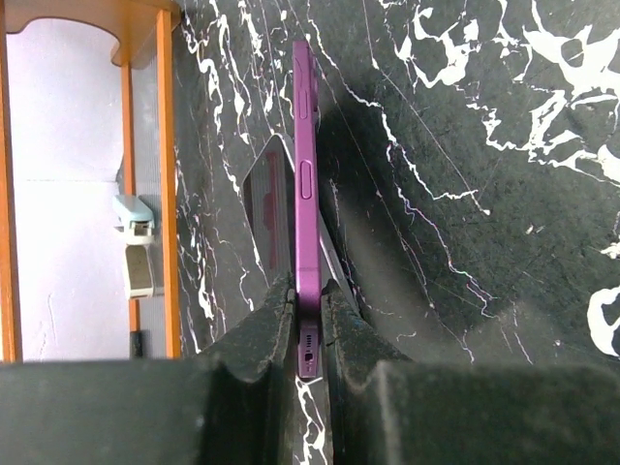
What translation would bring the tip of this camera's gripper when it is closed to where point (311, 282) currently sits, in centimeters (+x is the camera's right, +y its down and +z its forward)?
(0.1, -0.4, -2.3)

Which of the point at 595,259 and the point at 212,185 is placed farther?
the point at 212,185

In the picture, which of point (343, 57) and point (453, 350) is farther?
point (343, 57)

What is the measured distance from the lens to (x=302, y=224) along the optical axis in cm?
13.7

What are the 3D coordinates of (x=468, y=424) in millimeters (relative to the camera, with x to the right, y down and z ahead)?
(12, 14, 31)

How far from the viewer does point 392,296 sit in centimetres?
19.8

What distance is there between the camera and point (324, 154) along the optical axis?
9.37 inches

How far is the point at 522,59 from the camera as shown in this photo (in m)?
0.143

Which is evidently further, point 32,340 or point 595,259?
point 32,340

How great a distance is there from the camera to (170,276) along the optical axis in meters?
0.417

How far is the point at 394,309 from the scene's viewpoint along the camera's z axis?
0.197 metres

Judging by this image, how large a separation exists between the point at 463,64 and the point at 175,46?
14.83 inches

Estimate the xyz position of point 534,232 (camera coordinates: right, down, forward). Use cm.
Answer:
(7.7, 0.0, 14.2)

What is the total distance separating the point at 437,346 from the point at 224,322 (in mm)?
230

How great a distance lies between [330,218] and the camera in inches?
9.28

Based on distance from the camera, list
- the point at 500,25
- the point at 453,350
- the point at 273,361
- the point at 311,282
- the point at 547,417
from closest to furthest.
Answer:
1. the point at 547,417
2. the point at 273,361
3. the point at 311,282
4. the point at 500,25
5. the point at 453,350

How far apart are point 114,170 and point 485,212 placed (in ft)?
2.398

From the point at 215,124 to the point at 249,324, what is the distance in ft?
0.977

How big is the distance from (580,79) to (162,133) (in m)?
0.373

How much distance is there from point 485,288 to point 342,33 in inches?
5.92

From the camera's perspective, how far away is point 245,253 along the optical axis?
32.6 centimetres

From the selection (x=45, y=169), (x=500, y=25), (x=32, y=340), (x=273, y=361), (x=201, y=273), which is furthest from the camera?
(x=45, y=169)

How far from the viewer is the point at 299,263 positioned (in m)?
0.129

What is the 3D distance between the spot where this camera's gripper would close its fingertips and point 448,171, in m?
0.074

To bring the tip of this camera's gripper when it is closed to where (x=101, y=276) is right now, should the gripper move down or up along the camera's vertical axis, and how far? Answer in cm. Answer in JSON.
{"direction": "down", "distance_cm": 5.1}

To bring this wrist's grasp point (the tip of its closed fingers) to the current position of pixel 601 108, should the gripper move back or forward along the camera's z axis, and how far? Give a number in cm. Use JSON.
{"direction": "back", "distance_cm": 2.5}

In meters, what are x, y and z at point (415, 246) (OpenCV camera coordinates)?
(0.047, 0.006, 0.186)
